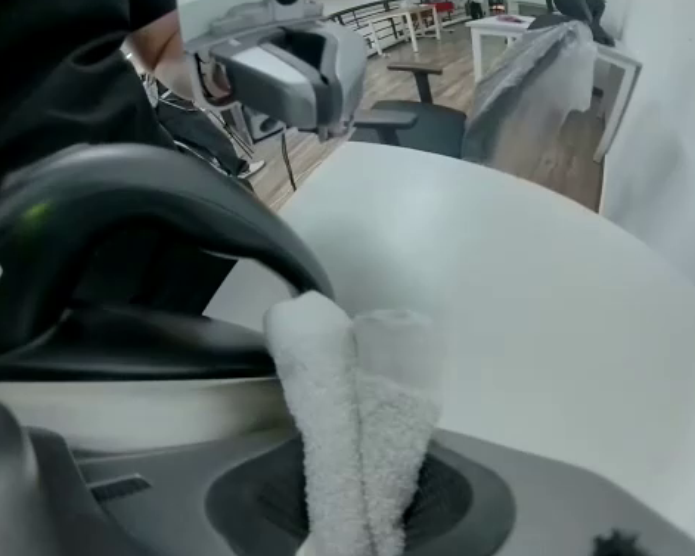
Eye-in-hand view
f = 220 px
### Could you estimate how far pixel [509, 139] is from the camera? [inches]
21.4 in

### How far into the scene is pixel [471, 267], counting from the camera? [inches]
7.2 in

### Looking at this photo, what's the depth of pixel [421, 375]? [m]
0.074 m

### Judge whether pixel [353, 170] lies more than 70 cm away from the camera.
no

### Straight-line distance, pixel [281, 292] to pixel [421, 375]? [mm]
209 mm

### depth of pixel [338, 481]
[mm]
60 mm

